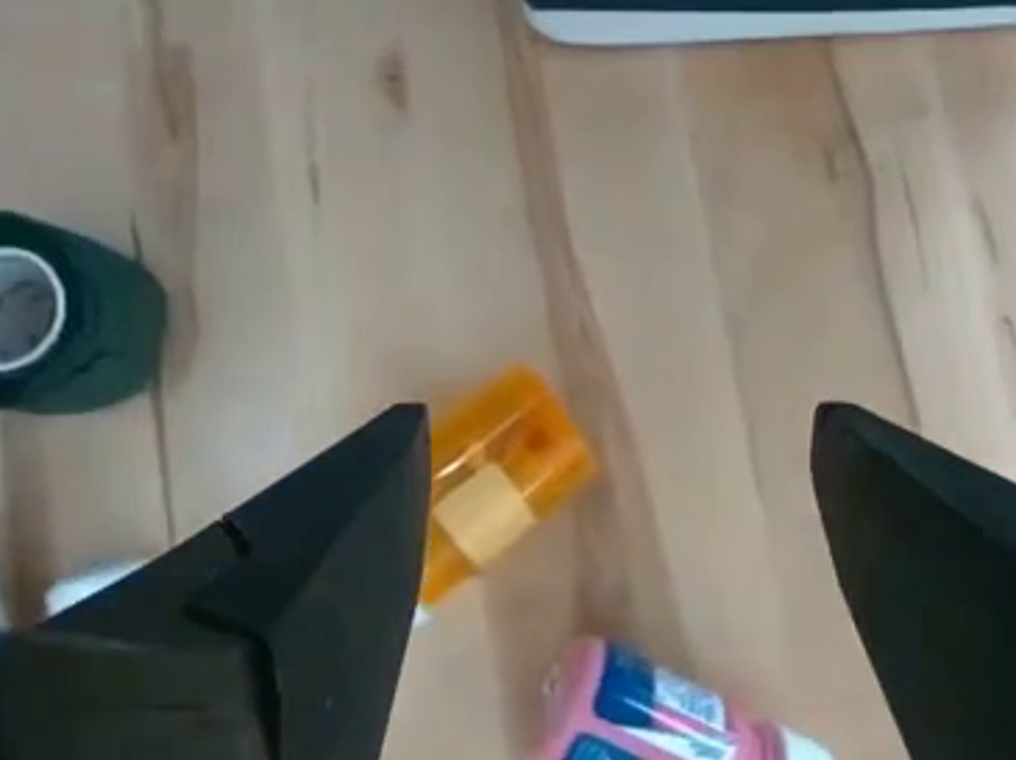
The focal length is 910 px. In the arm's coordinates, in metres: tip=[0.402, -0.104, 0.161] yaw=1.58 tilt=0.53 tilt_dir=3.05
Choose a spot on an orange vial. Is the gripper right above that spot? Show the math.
Orange vial: pixel (485, 474)
Spot straight below the gripper: (570, 456)
Gap right in the picture ≈ -0.023 m
Gap up in the picture ≈ -0.005 m
Picture right, in the arm's axes = (cos(yaw), sin(yaw)) = (cos(1.58), sin(1.58)) = (-0.009, 1.000)
Picture up, in the arm's axes = (-sin(yaw), cos(yaw)) = (-1.000, -0.009)
Move = gap right · picture right + gap up · picture up = -0.023 · (-0.009, 1.000) + (-0.005) · (-1.000, -0.009) = (0.005, -0.023) m
Goal = tip + move = (0.402, -0.104) + (0.005, -0.023) = (0.407, -0.127) m
Length of the move = √(0.005² + (-0.023)²) = 0.024 m
Lined up (within 0.02 m)? 0.024 ≥ 0.02, so no
